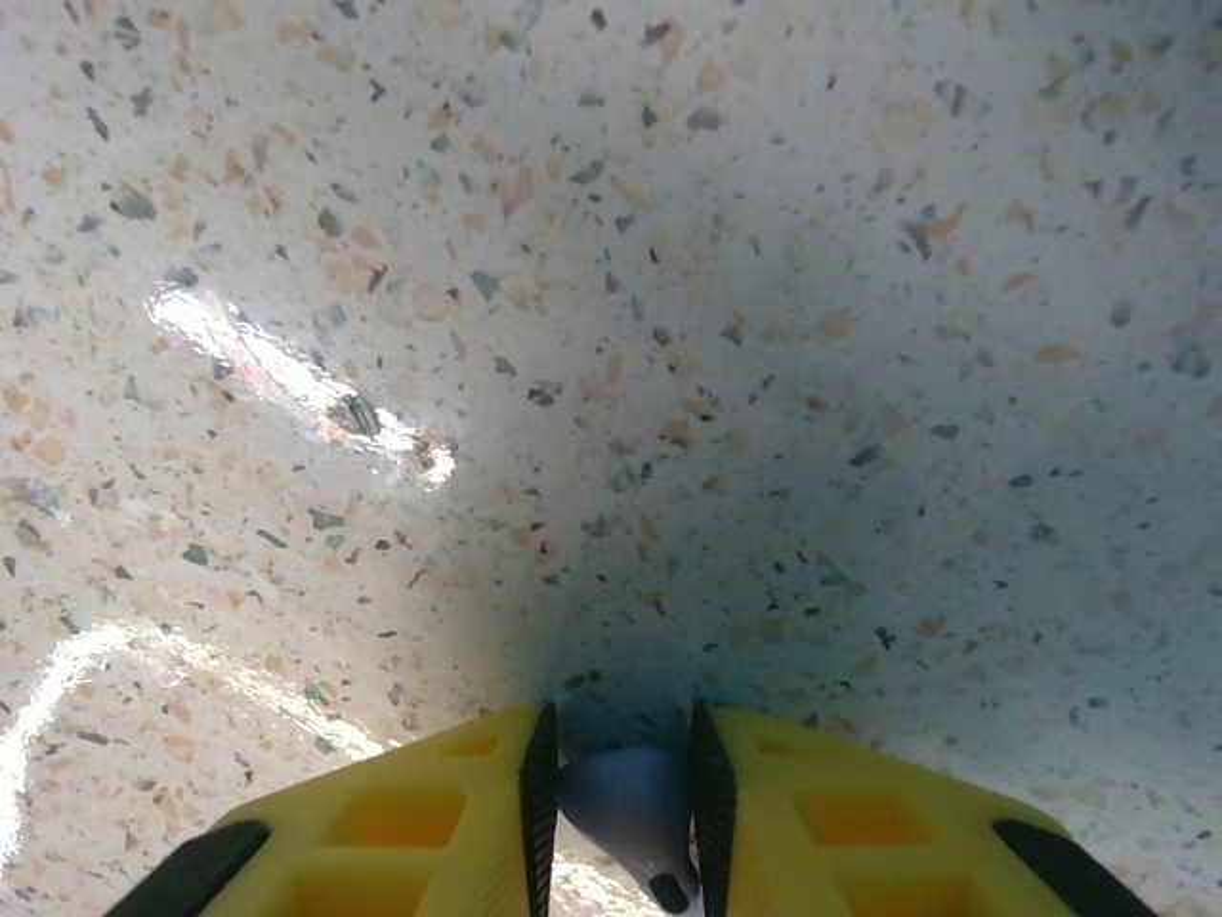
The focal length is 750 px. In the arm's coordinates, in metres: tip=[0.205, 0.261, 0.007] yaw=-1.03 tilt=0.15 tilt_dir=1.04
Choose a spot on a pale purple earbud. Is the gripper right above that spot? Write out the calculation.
Pale purple earbud: at (629, 814)
Going straight down, the gripper lands at: (624, 743)
Offset right in the image ≈ 0.001 m
Offset up in the image ≈ -0.004 m
Image right, in the arm's axes = (cos(yaw), sin(yaw)) = (cos(-1.03), sin(-1.03)) = (0.515, -0.857)
Image up, in the arm's axes = (-sin(yaw), cos(yaw)) = (0.857, 0.515)
Move = offset right * image right + offset up * image up = 0.001 * (0.515, -0.857) + (-0.004) * (0.857, 0.515) = (-0.003, -0.003) m
Goal = tip + move = (0.205, 0.261) + (-0.003, -0.003) = (0.202, 0.258) m
Distance to move = sqrt((-0.003)^2 + (-0.003)^2) = 0.004 m
Lined up (within 0.02 m)? 0.004 < 0.02, so yes
